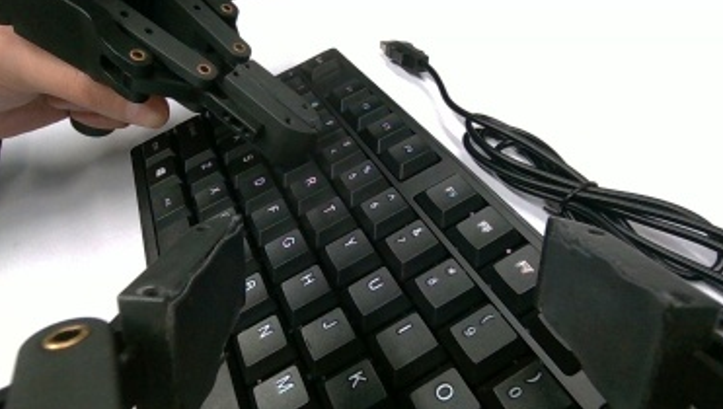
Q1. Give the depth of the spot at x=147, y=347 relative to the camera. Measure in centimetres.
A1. Around 6.0 centimetres

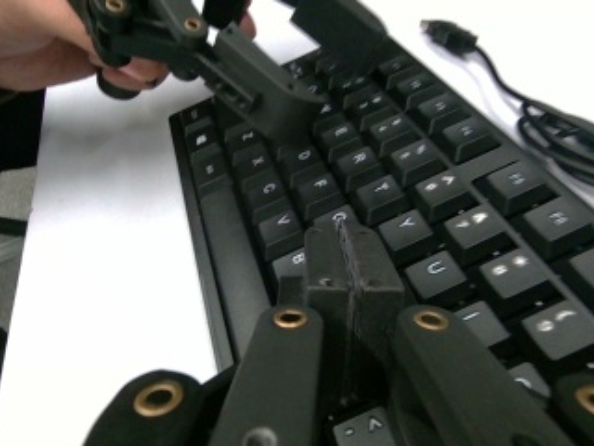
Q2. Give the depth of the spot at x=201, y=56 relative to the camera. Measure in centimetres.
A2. Around 14.6 centimetres

